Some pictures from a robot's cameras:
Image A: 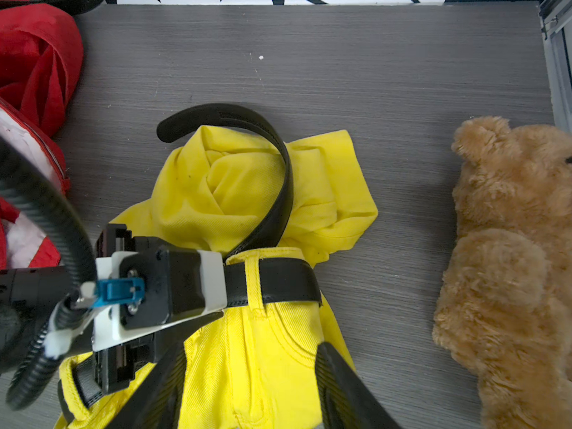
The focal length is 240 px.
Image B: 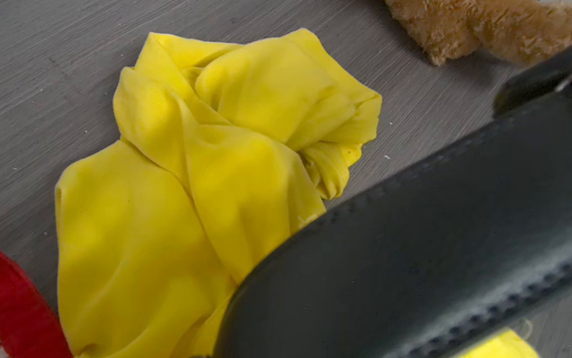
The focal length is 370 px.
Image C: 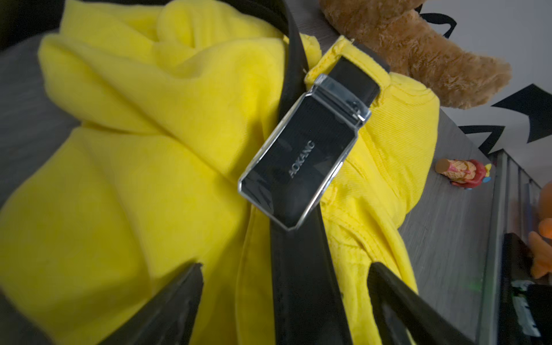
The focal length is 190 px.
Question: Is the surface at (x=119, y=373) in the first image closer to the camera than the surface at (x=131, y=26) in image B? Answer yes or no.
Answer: Yes

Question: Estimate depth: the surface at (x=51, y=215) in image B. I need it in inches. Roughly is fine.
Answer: About 10 inches

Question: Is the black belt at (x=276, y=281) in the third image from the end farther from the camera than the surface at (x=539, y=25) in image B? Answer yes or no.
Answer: No

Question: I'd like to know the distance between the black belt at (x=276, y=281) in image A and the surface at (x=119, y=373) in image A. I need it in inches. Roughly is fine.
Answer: About 5 inches

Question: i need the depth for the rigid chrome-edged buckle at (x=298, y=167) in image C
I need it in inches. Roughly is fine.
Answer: About 4 inches

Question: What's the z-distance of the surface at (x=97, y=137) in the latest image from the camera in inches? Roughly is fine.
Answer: About 4 inches

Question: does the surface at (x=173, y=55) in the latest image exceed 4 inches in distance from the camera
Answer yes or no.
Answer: Yes

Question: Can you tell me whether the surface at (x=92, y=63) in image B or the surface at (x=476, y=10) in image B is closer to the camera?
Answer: The surface at (x=92, y=63) in image B

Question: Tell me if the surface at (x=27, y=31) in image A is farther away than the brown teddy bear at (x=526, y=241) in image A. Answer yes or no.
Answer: Yes

